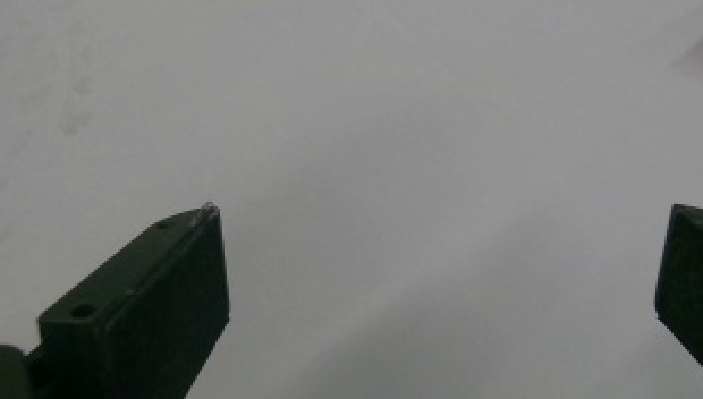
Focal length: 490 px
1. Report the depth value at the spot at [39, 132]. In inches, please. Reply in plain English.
The estimated depth of the spot at [39, 132] from the camera is 8.3 in.
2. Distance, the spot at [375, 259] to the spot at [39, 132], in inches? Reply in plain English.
The distance separating the spot at [375, 259] and the spot at [39, 132] is roughly 6.1 in.
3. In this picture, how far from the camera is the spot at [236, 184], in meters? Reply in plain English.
From where the picture was taken, the spot at [236, 184] is about 0.180 m away.
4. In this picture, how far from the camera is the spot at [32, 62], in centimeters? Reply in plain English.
Seen from the camera, the spot at [32, 62] lies at a depth of 24.0 cm.
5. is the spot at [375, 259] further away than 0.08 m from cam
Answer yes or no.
yes
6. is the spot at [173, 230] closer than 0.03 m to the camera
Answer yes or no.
no
